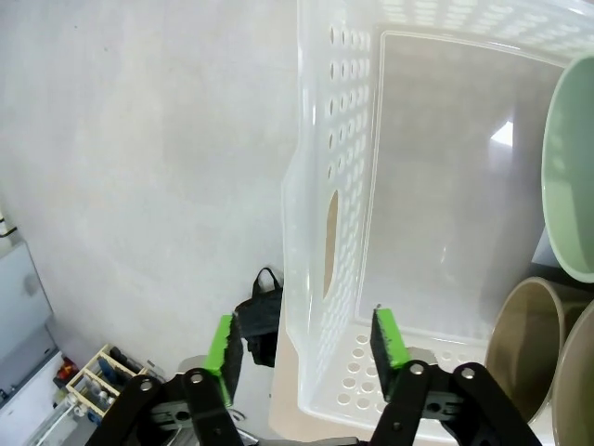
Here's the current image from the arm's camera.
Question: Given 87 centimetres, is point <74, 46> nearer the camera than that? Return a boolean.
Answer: False

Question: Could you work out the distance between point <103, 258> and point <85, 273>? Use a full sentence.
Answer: The estimated distance from point <85, 273> to point <103, 258> is 37 centimetres.

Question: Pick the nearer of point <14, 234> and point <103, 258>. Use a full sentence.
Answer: Measured from the camera, the closer of point <14, 234> and point <103, 258> is point <103, 258>.

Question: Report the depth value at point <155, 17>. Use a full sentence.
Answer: From the lens, point <155, 17> is about 106 centimetres away.

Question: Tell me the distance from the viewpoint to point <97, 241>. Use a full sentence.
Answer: The distance from the camera to point <97, 241> is 183 centimetres.

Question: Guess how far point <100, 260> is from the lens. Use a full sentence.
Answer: The range from the camera to point <100, 260> is 192 centimetres.

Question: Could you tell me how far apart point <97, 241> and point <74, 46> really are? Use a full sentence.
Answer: Point <97, 241> and point <74, 46> are 115 centimetres apart.

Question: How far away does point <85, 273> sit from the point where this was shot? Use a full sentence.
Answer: The depth of point <85, 273> is 208 centimetres.

